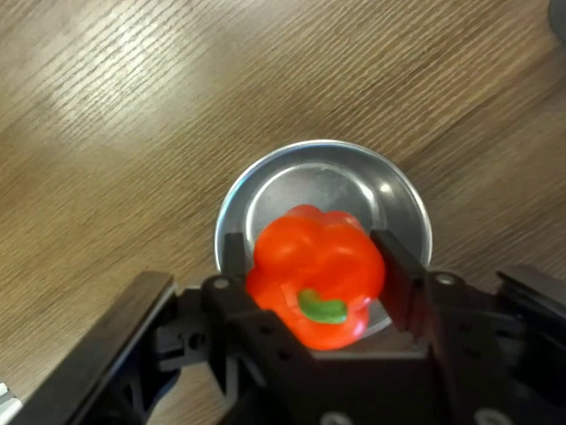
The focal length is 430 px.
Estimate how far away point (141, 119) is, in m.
0.29
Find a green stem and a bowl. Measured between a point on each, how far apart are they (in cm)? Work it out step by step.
Green stem: at (323, 310), depth: about 14.0 cm
Bowl: at (323, 180), depth: about 28.2 cm
Difference across the image: about 6.0 cm
Depth difference = 28.2 - 14.0 = 14.2 cm
Total distance = sqrt(difference across the image^2 + depth difference^2) = sqrt(6.0^2 + 14.2^2) = 15.4 cm
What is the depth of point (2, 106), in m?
0.29
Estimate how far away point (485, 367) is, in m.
0.08
